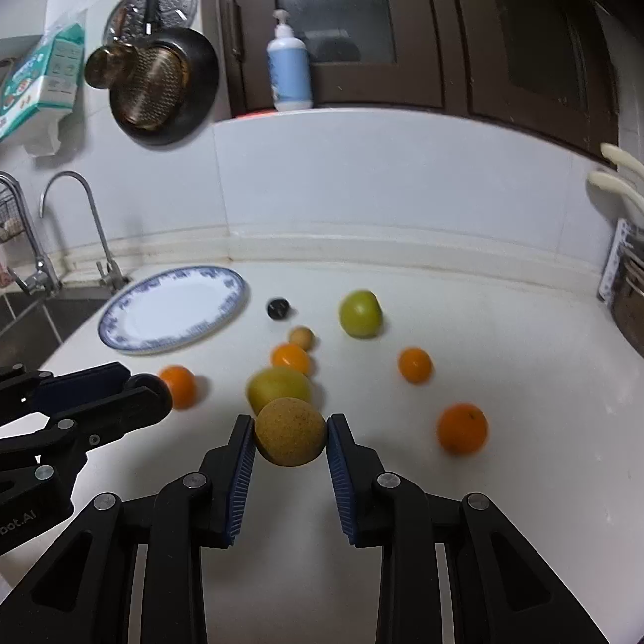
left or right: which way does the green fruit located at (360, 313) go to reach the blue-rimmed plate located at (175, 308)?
left
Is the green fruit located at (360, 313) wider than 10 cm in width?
no
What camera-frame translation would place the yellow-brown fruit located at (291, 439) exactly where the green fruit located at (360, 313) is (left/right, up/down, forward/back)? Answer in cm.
right: 7.1 cm, up: 6.5 cm, forward: 19.1 cm
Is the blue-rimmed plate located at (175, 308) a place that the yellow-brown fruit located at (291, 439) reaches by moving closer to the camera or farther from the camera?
farther
